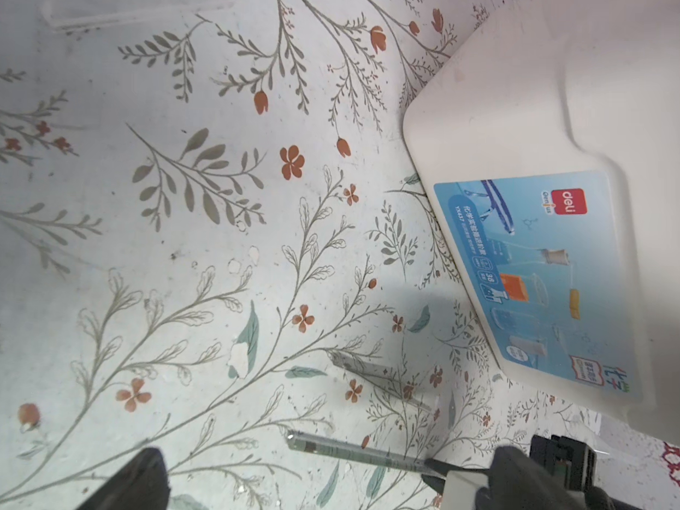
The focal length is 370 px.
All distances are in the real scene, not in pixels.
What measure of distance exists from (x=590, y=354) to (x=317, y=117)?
0.242 metres

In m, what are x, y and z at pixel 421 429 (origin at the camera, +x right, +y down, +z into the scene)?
(0.062, 0.126, 0.283)

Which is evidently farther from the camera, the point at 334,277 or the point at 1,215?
the point at 334,277

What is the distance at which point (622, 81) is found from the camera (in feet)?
0.491

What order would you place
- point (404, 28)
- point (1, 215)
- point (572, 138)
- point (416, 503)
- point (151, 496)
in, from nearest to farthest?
point (151, 496)
point (1, 215)
point (572, 138)
point (404, 28)
point (416, 503)

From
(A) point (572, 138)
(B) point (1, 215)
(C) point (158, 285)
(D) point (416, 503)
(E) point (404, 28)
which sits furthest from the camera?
(D) point (416, 503)

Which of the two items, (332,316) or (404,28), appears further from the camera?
(404,28)

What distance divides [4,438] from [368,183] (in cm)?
20.0

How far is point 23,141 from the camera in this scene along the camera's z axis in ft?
0.401

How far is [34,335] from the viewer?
0.125 m

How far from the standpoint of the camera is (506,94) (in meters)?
0.190

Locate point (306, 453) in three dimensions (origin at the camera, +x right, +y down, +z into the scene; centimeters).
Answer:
(-2.0, 10.6, 20.7)

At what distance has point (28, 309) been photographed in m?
0.124

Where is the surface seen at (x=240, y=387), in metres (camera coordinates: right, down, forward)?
(-0.049, 0.061, 0.179)

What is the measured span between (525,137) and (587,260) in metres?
0.079

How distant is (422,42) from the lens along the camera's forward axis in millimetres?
267

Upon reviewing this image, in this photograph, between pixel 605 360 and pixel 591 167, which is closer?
pixel 591 167

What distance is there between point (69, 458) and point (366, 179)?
0.627 ft

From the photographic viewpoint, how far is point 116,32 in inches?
5.49

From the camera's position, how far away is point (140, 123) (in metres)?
0.146

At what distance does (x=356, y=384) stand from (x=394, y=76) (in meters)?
0.192

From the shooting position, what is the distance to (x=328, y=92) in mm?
210

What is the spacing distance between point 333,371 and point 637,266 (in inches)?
6.85
